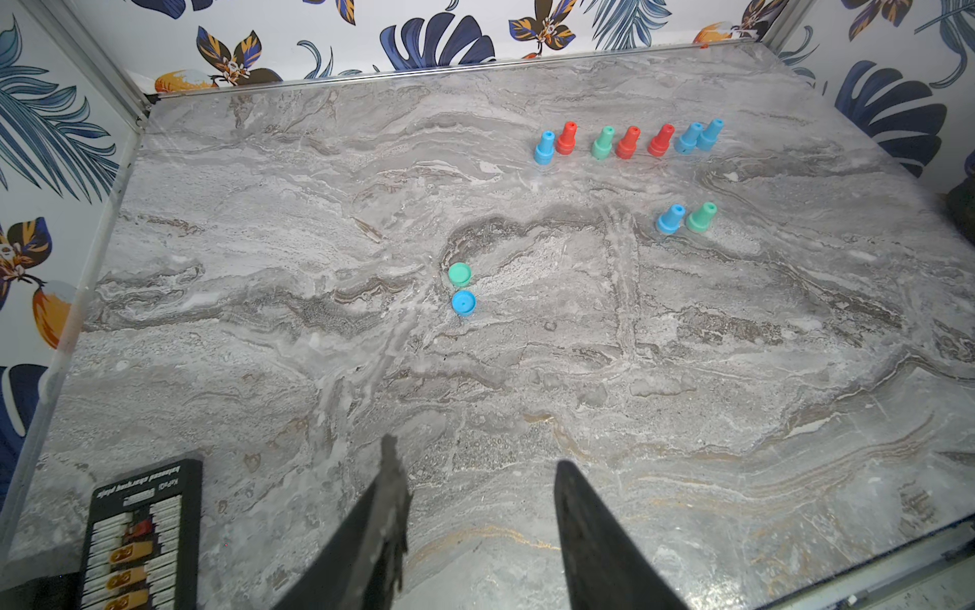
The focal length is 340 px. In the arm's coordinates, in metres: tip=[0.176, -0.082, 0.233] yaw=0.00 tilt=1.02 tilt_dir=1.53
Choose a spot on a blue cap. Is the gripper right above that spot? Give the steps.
Blue cap: pixel (464, 302)
Going straight down, the gripper lands at: (461, 500)
Gap right in the image ~ -0.002 m
Gap up in the image ~ 0.174 m
Image right, in the arm's axes = (cos(yaw), sin(yaw)) = (cos(0.00), sin(0.00)) = (1.000, 0.000)
Image up, in the arm's axes = (-sin(yaw), cos(yaw)) = (0.000, 1.000)
Move = gap right * image right + gap up * image up = -0.002 * (1.000, 0.000) + 0.174 * (0.000, 1.000) = (-0.002, 0.174) m
Target = tip + move = (0.176, -0.082) + (-0.002, 0.174) = (0.174, 0.092) m
Length of the move = sqrt((-0.002)**2 + 0.174**2) = 0.174 m
Lined up (within 0.02 m)? 0.174 >= 0.02, so no
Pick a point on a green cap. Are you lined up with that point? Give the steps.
Green cap: pixel (459, 273)
Going straight down, the gripper lands at: (461, 500)
Gap right in the image ~ -0.008 m
Gap up in the image ~ 0.210 m
Image right, in the arm's axes = (cos(yaw), sin(yaw)) = (cos(0.00), sin(0.00)) = (1.000, 0.000)
Image up, in the arm's axes = (-sin(yaw), cos(yaw)) = (0.000, 1.000)
Move = gap right * image right + gap up * image up = -0.008 * (1.000, 0.000) + 0.210 * (0.000, 1.000) = (-0.008, 0.210) m
Target = tip + move = (0.176, -0.082) + (-0.008, 0.210) = (0.168, 0.128) m
Length of the move = sqrt((-0.008)**2 + 0.210**2) = 0.210 m
Lined up (within 0.02 m)? 0.210 >= 0.02, so no
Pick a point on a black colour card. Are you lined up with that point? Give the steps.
Black colour card: pixel (142, 534)
Going straight down, the gripper lands at: (461, 500)
Gap right in the image ~ -0.234 m
Gap up in the image ~ -0.021 m
Image right, in the arm's axes = (cos(yaw), sin(yaw)) = (cos(0.00), sin(0.00)) = (1.000, 0.000)
Image up, in the arm's axes = (-sin(yaw), cos(yaw)) = (0.000, 1.000)
Move = gap right * image right + gap up * image up = -0.234 * (1.000, 0.000) + (-0.021) * (0.000, 1.000) = (-0.234, -0.021) m
Target = tip + move = (0.176, -0.082) + (-0.234, -0.021) = (-0.058, -0.103) m
Length of the move = sqrt((-0.234)**2 + (-0.021)**2) = 0.235 m
Lined up (within 0.02 m)? 0.235 >= 0.02, so no
